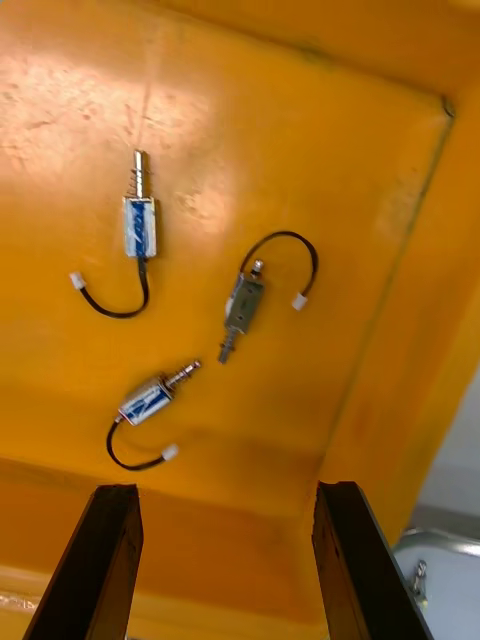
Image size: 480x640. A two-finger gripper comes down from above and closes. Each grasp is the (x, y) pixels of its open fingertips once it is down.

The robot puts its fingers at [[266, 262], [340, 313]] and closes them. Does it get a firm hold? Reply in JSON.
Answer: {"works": false, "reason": "blocked"}

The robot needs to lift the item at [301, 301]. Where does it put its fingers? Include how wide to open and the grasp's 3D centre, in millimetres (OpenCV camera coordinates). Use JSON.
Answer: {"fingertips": [[272, 335], [340, 233]], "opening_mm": 67, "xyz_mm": [42, -13, 217]}

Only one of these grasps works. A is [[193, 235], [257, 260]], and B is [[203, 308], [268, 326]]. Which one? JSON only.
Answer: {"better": "B", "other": "finger_hits_object"}

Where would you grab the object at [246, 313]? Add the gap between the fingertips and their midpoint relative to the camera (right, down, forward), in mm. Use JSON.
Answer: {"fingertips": [[203, 305], [264, 329]], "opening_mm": 36, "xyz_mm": [2, 4, 220]}

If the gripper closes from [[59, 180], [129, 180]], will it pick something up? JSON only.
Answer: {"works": false, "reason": "slips"}

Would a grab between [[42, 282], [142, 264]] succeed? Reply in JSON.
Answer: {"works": false, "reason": "finger_hits_object"}

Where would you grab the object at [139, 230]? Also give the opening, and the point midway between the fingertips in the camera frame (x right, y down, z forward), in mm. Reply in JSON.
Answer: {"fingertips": [[110, 237], [178, 236]], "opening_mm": 36, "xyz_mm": [-46, -39, 209]}

